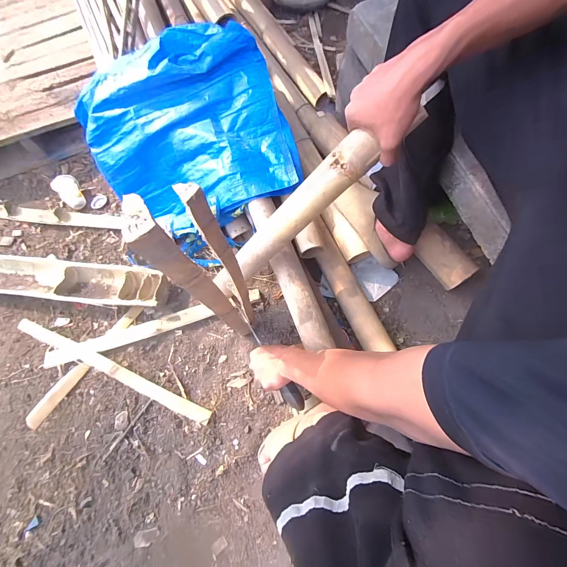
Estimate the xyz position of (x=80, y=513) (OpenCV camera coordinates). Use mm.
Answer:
(-413, 467, 585)

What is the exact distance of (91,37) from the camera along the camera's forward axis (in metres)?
0.942

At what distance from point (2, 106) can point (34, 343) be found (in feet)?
2.423

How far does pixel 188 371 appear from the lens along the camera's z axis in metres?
0.688

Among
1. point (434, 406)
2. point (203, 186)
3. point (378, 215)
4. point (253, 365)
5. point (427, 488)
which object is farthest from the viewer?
point (203, 186)

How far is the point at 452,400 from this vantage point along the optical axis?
0.582ft

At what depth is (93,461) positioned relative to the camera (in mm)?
616

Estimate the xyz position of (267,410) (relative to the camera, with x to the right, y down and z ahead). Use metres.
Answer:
(-0.036, 0.283, 0.642)

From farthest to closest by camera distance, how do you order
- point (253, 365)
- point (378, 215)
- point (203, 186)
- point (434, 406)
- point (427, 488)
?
point (203, 186), point (378, 215), point (253, 365), point (434, 406), point (427, 488)

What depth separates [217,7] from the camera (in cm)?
89.6

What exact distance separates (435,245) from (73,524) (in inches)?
37.89

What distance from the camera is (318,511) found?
267 mm

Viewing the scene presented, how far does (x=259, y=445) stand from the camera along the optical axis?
0.618 m

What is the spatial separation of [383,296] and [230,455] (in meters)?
0.496

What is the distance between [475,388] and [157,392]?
65.5 cm

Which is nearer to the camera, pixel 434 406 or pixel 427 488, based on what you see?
pixel 427 488

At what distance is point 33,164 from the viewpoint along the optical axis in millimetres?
927

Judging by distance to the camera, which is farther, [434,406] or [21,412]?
[21,412]

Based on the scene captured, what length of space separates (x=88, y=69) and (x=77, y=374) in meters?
0.959

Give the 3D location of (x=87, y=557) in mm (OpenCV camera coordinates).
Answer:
(-383, 537, 564)

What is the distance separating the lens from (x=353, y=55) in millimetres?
715

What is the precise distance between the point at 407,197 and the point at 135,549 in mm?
868
